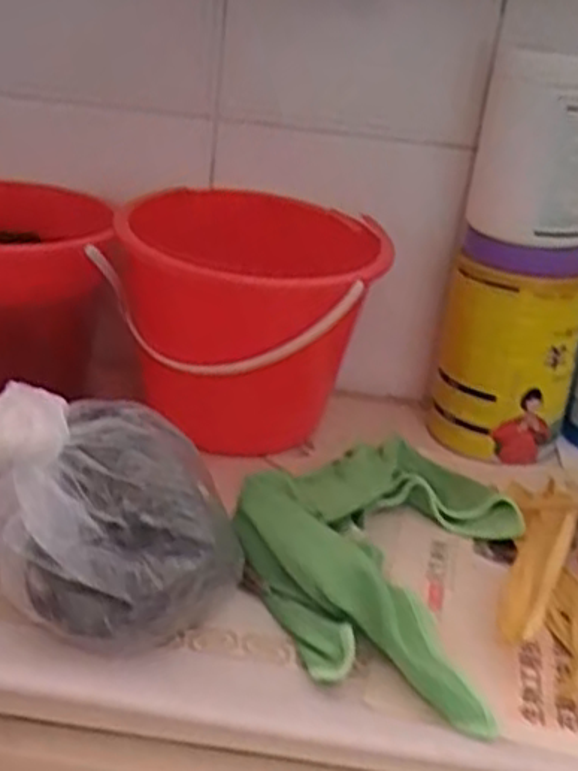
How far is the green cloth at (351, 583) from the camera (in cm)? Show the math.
Endpoints: (247, 477), (497, 735)
True size: about 20.7 cm
Size in the image = sqrt((497 - 247)^2 + (735 - 477)^2) = 359 px
Focal length: about 880 px
Distance = focal length * true size / size in the image = 880 * 20.7 / 359 = 50.7 cm
